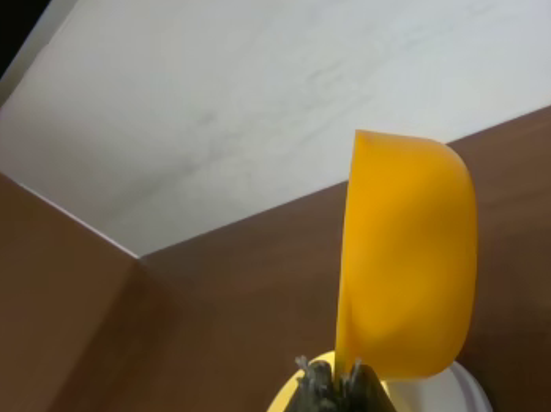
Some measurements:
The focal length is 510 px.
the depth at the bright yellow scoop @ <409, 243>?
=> 10.7 centimeters
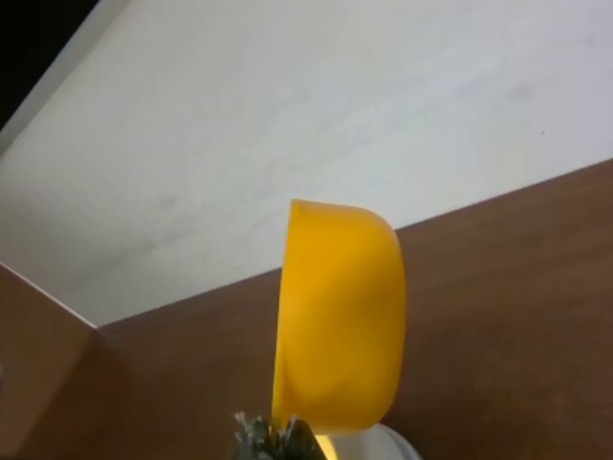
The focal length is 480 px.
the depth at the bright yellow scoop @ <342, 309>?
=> 10.7 centimeters
